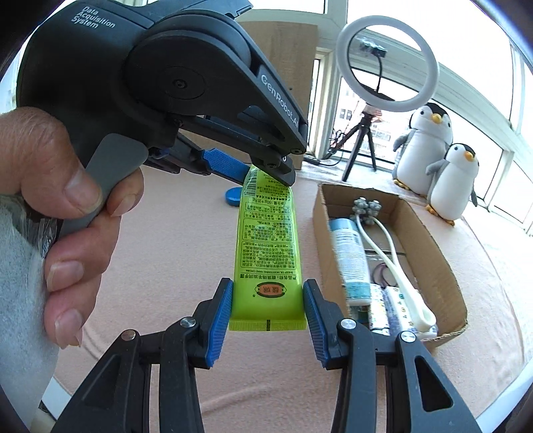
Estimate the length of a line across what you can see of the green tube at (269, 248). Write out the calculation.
True size: about 3.9 cm
Endpoints: (236, 248), (298, 248)
Size in pixels = 298 - 236 = 62 px
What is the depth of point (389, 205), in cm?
32.4
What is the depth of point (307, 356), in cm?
17.5
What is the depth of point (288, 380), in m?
0.16
